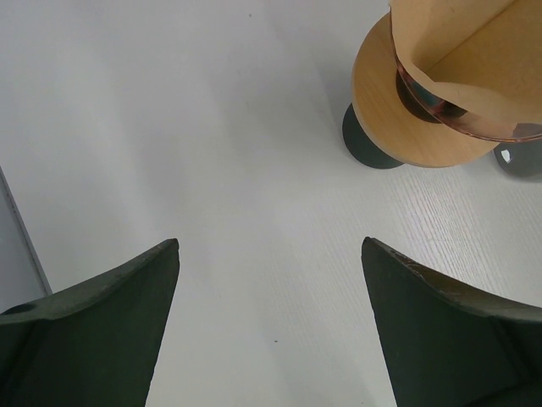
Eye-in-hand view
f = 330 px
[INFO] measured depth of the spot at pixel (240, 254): 37.5cm
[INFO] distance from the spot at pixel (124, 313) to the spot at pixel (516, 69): 23.6cm
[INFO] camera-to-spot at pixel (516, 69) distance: 19.2cm
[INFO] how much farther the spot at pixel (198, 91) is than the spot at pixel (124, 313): 28.4cm
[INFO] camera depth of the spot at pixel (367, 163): 36.3cm
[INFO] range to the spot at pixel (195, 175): 37.7cm
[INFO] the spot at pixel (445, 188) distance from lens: 36.8cm
